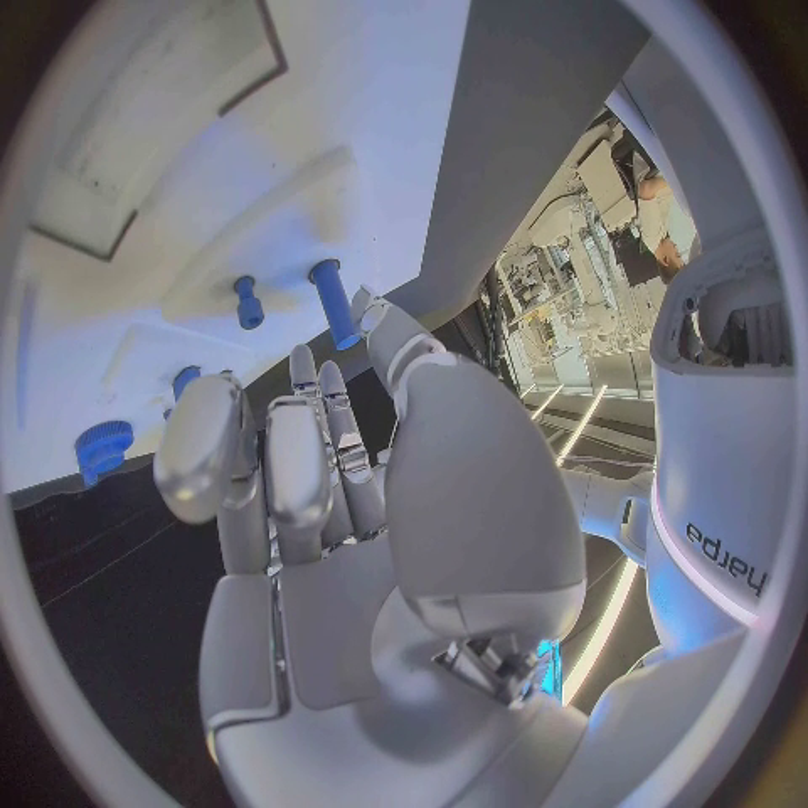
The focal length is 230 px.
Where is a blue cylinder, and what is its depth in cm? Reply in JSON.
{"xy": [324, 276], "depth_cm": 12.9}
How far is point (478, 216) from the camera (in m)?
0.18
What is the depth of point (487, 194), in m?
0.15
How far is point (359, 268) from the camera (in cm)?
16.6
